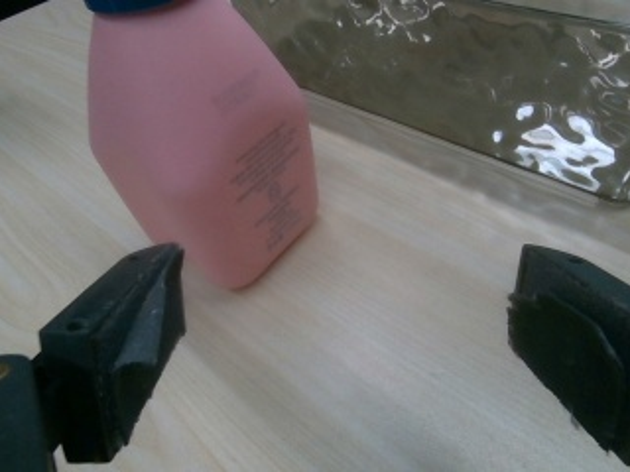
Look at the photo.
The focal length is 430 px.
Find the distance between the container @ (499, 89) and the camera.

The camera is 19.4 centimeters from the container @ (499, 89).

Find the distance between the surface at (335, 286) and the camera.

The camera is 18.7 centimeters from the surface at (335, 286).

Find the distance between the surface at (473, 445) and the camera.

The camera is 14.1 centimeters from the surface at (473, 445).

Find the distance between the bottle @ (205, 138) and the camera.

The camera is 13.3 centimeters from the bottle @ (205, 138).

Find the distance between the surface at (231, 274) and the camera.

The camera is 17.5 centimeters from the surface at (231, 274).

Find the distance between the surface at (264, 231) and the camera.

The camera is 17.4 centimeters from the surface at (264, 231).

